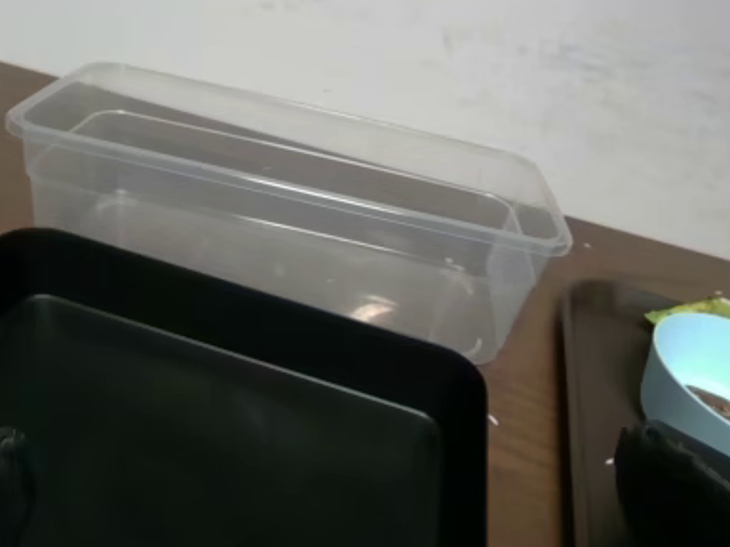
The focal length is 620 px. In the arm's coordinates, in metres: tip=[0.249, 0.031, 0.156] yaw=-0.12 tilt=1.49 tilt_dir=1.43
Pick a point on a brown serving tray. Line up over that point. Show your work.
Brown serving tray: at (609, 331)
Spot straight below the gripper: below the image
Error right in the image ≈ 0.245 m
Error up in the image ≈ 0.285 m
Image right, in the arm's axes = (cos(yaw), sin(yaw)) = (cos(-0.12), sin(-0.12)) = (0.993, -0.120)
Image up, in the arm's axes = (-sin(yaw), cos(yaw)) = (0.120, 0.993)
Move = error right × image right + error up × image up = 0.245 × (0.993, -0.120) + 0.285 × (0.120, 0.993) = (0.277, 0.254) m
New position = tip + move = (0.249, 0.031) + (0.277, 0.254) = (0.526, 0.285) m
Distance to move = √(0.277² + 0.254²) = 0.376 m
Lined up already (within 0.02 m)? 0.376 ≥ 0.02, so no
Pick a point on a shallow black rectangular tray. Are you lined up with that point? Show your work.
Shallow black rectangular tray: at (257, 433)
Spot straight below the gripper: below the image
Error right in the image ≈ 0.002 m
Error up in the image ≈ 0.150 m
Image right, in the arm's axes = (cos(yaw), sin(yaw)) = (cos(-0.12), sin(-0.12)) = (0.993, -0.120)
Image up, in the arm's axes = (-sin(yaw), cos(yaw)) = (0.120, 0.993)
Move = error right × image right + error up × image up = 0.002 × (0.993, -0.120) + 0.150 × (0.120, 0.993) = (0.020, 0.149) m
New position = tip + move = (0.249, 0.031) + (0.020, 0.149) = (0.269, 0.180) m
Distance to move = √(0.020² + 0.149²) = 0.150 m
Lined up (within 0.02 m)? 0.150 ≥ 0.02, so no
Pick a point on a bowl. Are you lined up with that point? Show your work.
Bowl: at (717, 358)
Spot straight below the gripper: below the image
Error right in the image ≈ 0.287 m
Error up in the image ≈ 0.237 m
Image right, in the arm's axes = (cos(yaw), sin(yaw)) = (cos(-0.12), sin(-0.12)) = (0.993, -0.120)
Image up, in the arm's axes = (-sin(yaw), cos(yaw)) = (0.120, 0.993)
Move = error right × image right + error up × image up = 0.287 × (0.993, -0.120) + 0.237 × (0.120, 0.993) = (0.313, 0.201) m
New position = tip + move = (0.249, 0.031) + (0.313, 0.201) = (0.562, 0.232) m
Distance to move = √(0.313² + 0.201²) = 0.372 m
Lined up (within 0.02 m)? 0.372 ≥ 0.02, so no
